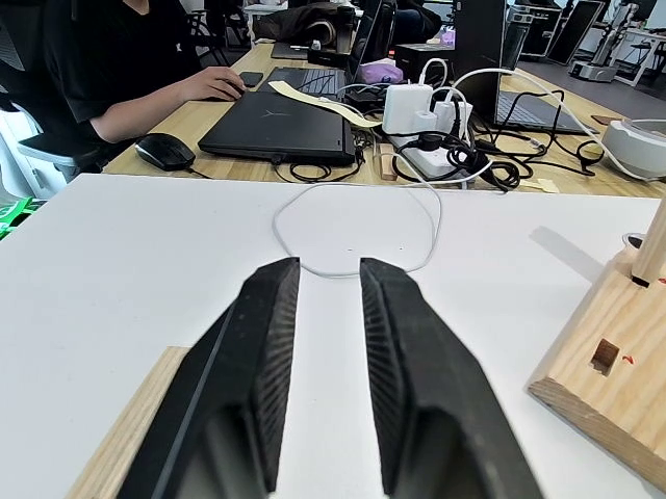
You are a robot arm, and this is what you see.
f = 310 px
From pixel (158, 215), how far is pixel (151, 107), in centimeters? Answer: approx 50.6cm
Can you measure pixel (52, 251) to pixel (113, 445), in centimeters? Answer: roughly 24.4cm
What's the camera's distance to pixel (52, 251), in centimeters? Answer: Maybe 31.9cm.
How far off is pixel (87, 229) from pixel (114, 267), in centimeters? Answer: Just about 8.2cm.
Camera distance of pixel (113, 445), in centimeters? Answer: The depth is 17.3cm.
Who is nearer to the camera, pixel (87, 229) or pixel (57, 436)? Answer: Closer: pixel (57, 436)
